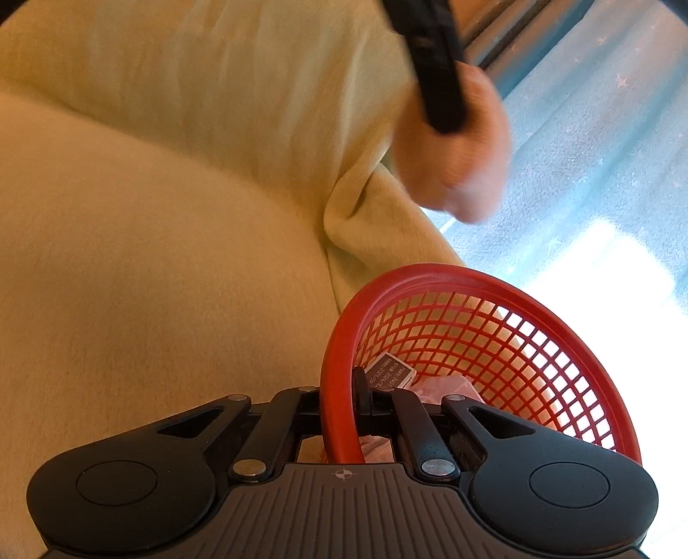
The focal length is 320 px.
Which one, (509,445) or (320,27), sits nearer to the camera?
(509,445)

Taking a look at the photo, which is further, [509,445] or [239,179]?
[239,179]

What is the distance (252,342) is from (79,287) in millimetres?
192

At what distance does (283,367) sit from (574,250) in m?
0.511

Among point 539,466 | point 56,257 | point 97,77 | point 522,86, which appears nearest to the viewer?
point 539,466

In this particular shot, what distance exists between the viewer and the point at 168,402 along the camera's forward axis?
0.237 meters

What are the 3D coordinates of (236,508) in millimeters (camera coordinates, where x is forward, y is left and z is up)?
(45, 16, -35)

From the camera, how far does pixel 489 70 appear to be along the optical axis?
21.73 inches

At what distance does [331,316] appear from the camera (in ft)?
1.562

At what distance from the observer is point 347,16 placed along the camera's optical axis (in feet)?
1.389

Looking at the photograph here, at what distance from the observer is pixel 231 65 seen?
437 millimetres

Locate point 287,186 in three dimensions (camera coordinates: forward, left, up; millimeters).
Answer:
(612, 84, 217)

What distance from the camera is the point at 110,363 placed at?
0.734 ft

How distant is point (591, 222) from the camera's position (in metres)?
0.419

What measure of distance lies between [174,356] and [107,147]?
385 mm

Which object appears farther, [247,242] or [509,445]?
[247,242]

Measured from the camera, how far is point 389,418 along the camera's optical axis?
0.090m

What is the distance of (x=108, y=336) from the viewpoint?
0.238 meters

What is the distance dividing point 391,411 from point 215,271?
33.8 centimetres

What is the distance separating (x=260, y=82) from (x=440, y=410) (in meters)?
0.574

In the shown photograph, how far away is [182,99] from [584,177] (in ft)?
2.277

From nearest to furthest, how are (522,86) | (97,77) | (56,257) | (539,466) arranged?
(539,466)
(56,257)
(97,77)
(522,86)

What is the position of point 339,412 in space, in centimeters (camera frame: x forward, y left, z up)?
(8.8, -0.3, -3.2)
